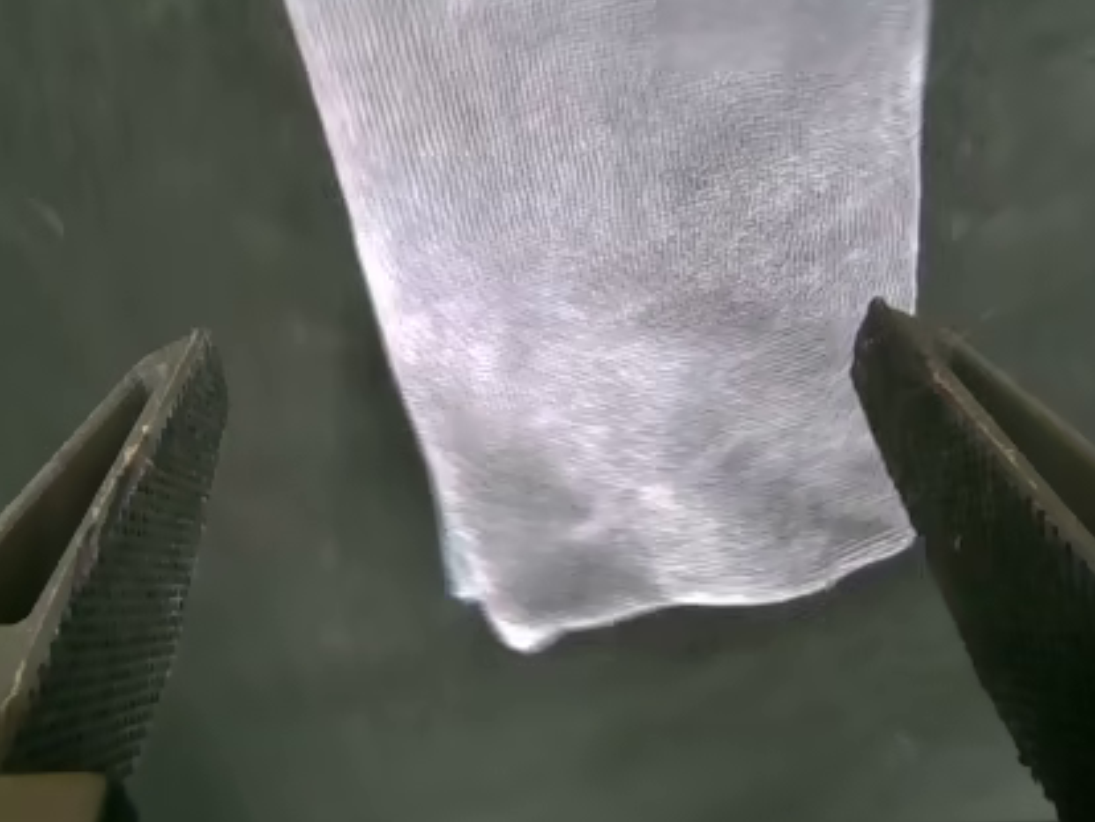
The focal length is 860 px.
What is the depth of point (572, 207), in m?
0.165
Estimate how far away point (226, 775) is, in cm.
22.0
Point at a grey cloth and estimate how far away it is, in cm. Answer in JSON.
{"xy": [620, 75], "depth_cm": 15.8}
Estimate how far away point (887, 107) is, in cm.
16.7
